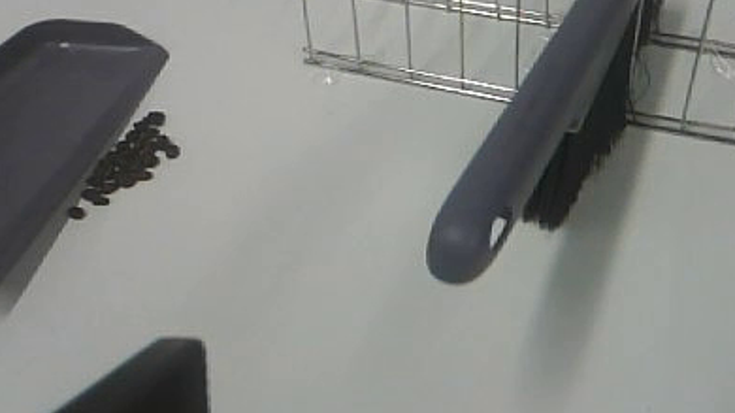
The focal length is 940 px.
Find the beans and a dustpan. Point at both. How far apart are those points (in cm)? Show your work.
Beans: at (127, 155), depth: about 58.5 cm
Dustpan: at (14, 127), depth: about 59.9 cm
Difference in the image plane: about 7.8 cm
Depth difference = 59.9 - 58.5 = 1.4 cm
Straight-line distance = sqrt(difference in the image plane^2 + depth difference^2) = sqrt(7.8^2 + 1.4^2) = 7.9 cm
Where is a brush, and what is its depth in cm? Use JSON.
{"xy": [551, 99], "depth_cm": 45.1}
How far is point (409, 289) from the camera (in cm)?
52.4
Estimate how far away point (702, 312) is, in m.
0.515
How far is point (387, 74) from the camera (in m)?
0.637
